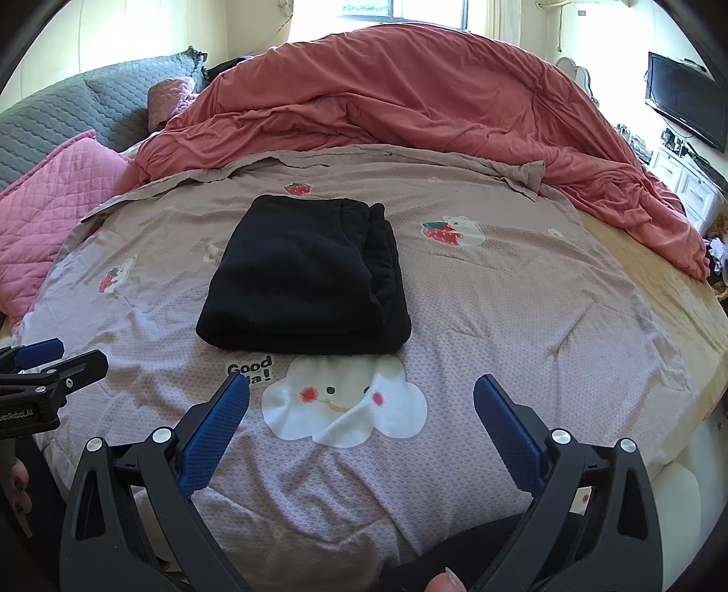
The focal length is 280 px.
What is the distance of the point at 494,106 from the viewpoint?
583 mm

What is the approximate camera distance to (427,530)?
151 mm

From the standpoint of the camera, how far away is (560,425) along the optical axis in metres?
0.192

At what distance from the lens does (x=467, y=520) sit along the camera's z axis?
15.2 centimetres

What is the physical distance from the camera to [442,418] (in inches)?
8.30

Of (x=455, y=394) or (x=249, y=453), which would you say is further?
(x=455, y=394)

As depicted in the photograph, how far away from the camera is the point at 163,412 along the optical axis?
0.658 feet

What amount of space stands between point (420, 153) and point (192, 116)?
740 millimetres

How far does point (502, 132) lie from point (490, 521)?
80.7 cm

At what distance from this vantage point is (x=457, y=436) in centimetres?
19.9

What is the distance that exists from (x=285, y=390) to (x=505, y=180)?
642 millimetres

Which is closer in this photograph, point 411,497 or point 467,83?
point 411,497

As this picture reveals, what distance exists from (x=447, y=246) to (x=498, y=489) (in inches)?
12.07

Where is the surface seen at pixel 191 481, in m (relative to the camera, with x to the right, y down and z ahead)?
(-0.050, 0.054, 0.058)

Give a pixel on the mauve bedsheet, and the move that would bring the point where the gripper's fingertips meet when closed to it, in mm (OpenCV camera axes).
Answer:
(523, 319), offset (186, -14, 153)

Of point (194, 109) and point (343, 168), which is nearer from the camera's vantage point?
point (343, 168)

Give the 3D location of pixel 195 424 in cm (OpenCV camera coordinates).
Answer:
(-5.4, 4.0, 7.2)

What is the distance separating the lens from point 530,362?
242mm
